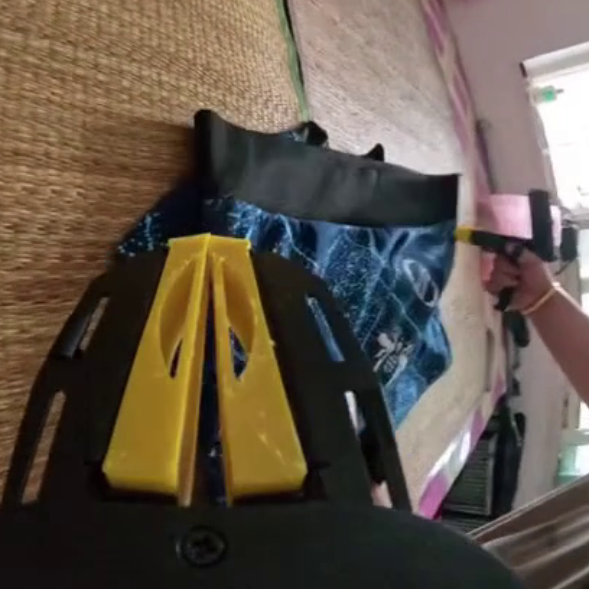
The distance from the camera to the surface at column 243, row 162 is 12.0 in.
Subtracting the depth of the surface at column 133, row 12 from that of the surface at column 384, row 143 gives 17.1 in.
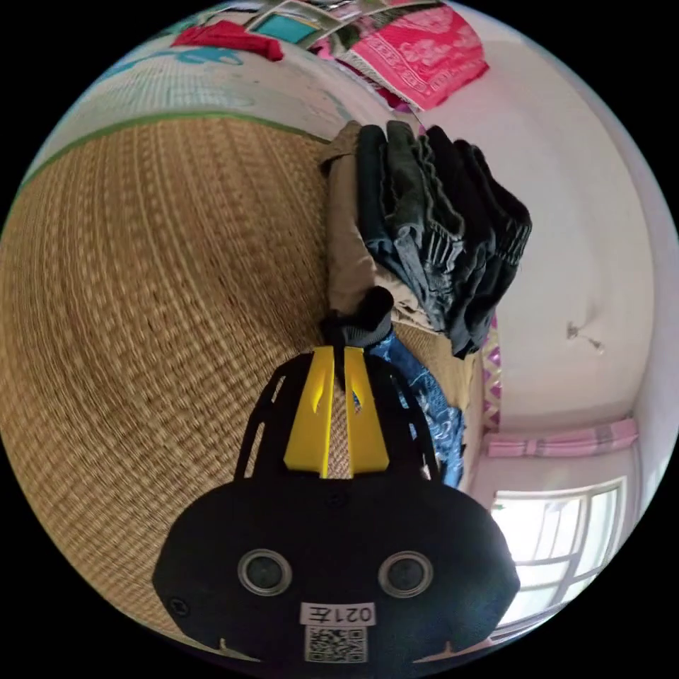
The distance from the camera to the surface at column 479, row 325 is 12.2 in.
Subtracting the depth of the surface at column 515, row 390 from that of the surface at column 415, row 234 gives -60.6 in.
